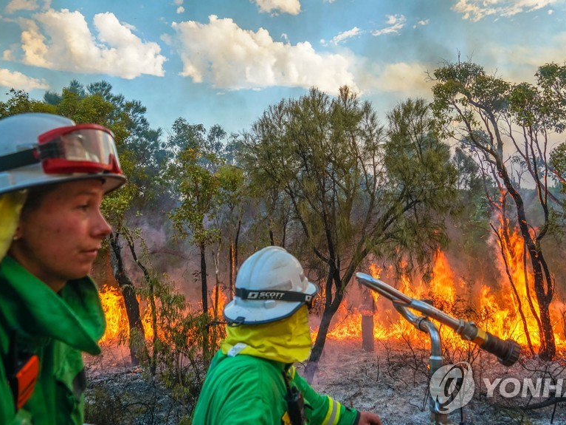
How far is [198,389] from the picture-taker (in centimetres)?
1011

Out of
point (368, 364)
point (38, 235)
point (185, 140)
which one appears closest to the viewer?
point (38, 235)

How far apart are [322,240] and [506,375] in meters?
7.25

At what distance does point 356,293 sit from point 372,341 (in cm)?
636

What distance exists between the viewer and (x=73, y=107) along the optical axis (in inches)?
523

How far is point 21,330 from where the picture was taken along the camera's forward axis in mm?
1179

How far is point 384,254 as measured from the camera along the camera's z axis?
1258cm

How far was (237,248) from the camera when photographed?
15746 mm

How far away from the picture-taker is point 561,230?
1208cm

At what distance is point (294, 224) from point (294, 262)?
38.7 feet

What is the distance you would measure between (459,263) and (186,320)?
59.9 feet

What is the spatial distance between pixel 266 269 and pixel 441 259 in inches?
762

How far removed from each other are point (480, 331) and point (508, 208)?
1835 centimetres

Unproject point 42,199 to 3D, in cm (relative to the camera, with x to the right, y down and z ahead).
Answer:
(-73, -4, 129)

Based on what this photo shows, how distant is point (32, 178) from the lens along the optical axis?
4.09 ft

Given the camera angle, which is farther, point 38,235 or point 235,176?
point 235,176

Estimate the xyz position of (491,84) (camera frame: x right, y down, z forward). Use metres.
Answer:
(7.33, -4.50, 13.46)

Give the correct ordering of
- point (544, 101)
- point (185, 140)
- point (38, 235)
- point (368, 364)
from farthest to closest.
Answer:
1. point (185, 140)
2. point (368, 364)
3. point (544, 101)
4. point (38, 235)

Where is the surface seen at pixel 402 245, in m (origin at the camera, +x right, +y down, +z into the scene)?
(3.80, 1.05, 12.36)

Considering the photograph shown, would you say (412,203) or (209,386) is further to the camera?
(412,203)

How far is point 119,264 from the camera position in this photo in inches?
579

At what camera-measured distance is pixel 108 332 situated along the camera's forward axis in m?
19.4

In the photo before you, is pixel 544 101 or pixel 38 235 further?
pixel 544 101
